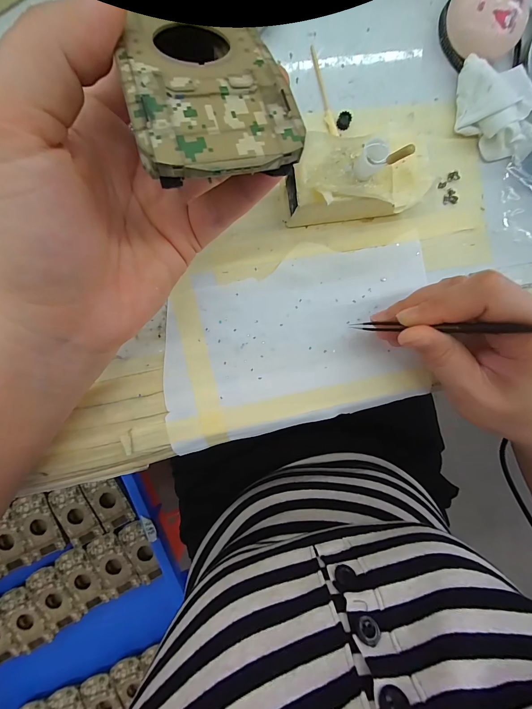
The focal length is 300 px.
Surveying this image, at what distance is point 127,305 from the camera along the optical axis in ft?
0.417

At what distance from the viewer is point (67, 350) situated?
4.80 inches

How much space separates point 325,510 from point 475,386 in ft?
0.566

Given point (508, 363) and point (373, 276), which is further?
point (373, 276)

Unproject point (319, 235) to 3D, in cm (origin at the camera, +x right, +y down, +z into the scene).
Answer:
(3.5, -7.9, 19.7)

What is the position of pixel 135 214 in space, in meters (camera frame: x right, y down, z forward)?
(-0.059, -0.063, 0.134)

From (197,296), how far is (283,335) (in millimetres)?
62

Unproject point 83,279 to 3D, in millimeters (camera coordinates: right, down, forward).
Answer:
(-66, -27, 108)

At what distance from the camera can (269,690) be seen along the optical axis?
0.135 m

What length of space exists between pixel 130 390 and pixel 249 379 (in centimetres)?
7.6

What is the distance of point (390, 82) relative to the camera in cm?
19.8

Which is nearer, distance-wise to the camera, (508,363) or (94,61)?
(94,61)

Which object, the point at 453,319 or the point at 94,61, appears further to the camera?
the point at 453,319

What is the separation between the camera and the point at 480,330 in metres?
0.143

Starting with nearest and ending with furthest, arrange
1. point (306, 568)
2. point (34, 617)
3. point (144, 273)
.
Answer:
point (144, 273) < point (306, 568) < point (34, 617)

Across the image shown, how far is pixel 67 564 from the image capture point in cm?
46.1

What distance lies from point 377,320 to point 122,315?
143mm

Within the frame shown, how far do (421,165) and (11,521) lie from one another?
2.153 feet

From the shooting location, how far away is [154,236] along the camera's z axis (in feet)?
0.446

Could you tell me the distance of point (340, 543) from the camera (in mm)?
198

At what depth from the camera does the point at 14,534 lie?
0.450 m

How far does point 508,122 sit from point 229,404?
0.250 meters

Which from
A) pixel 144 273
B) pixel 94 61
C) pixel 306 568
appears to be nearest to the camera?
pixel 94 61
